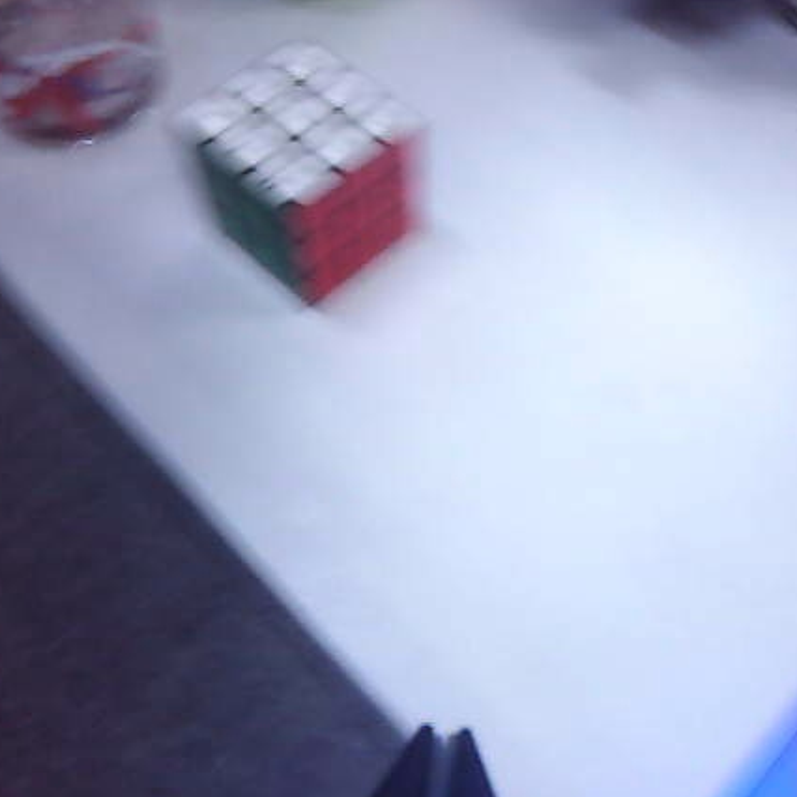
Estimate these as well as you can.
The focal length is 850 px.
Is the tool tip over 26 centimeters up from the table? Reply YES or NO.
NO
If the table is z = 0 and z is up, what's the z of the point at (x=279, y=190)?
It's 5.6 centimeters up.
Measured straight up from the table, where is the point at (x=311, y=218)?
Its height is 4.7 centimeters.
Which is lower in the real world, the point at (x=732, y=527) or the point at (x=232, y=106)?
The point at (x=732, y=527) is lower.
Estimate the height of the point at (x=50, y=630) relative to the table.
Its height is 1.9 centimeters.
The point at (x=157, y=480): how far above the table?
It's 1.7 centimeters up.
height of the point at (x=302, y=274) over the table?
Its height is 2.0 centimeters.
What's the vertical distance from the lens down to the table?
It's 26.1 centimeters up.
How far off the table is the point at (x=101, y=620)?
Its height is 1.9 centimeters.
